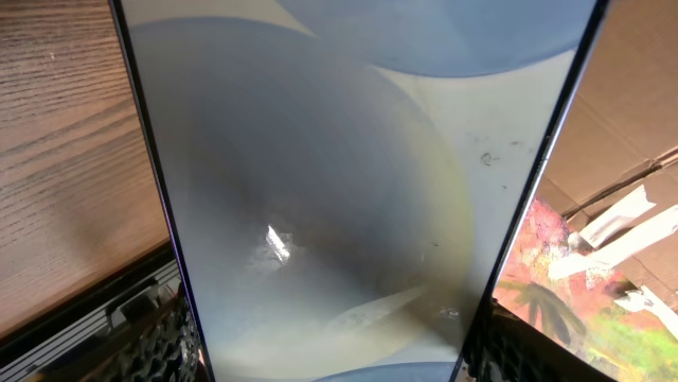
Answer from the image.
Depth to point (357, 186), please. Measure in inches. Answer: 2.7 inches
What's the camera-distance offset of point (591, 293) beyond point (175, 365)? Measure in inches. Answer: 31.7 inches
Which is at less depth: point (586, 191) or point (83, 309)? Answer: Point (83, 309)
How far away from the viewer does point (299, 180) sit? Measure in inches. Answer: 2.7 inches
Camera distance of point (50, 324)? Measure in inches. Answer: 10.6 inches
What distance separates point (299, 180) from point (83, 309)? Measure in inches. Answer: 12.4 inches
